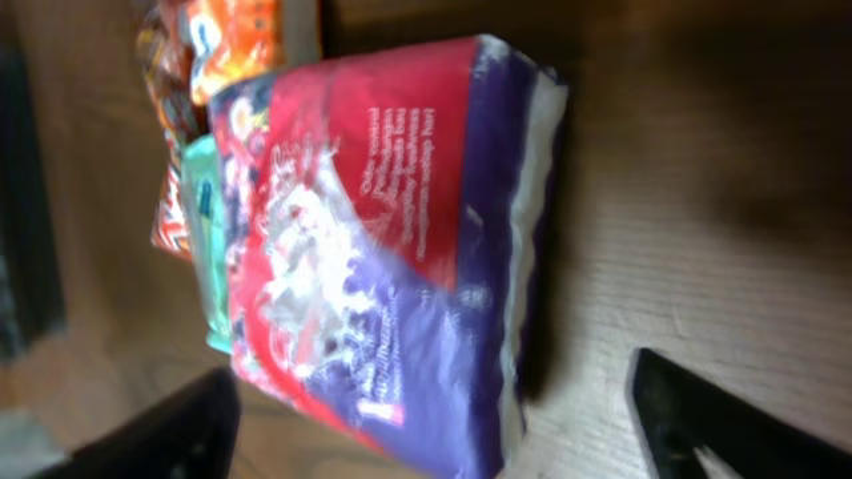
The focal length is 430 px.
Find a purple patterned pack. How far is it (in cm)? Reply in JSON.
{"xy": [389, 145], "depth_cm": 10.5}
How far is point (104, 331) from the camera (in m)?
0.43
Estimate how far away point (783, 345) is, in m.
0.11
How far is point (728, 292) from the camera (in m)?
0.12
